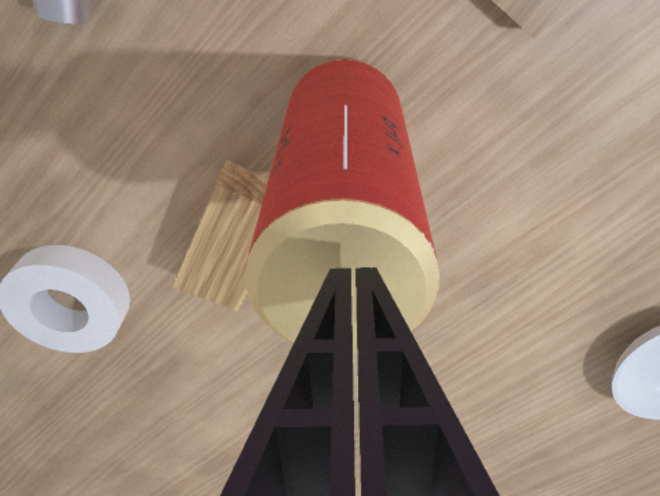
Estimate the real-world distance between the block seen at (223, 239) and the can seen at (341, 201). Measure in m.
It's about 0.142 meters.

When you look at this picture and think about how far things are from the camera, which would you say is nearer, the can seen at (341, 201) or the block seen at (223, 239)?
The can, by the look of it.

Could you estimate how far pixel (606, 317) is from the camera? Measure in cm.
31.9 centimeters, roughly.

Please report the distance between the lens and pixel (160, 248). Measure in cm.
About 29.9 centimeters from the camera.

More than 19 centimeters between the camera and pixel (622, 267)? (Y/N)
Y.

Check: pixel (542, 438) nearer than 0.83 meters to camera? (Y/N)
Y.

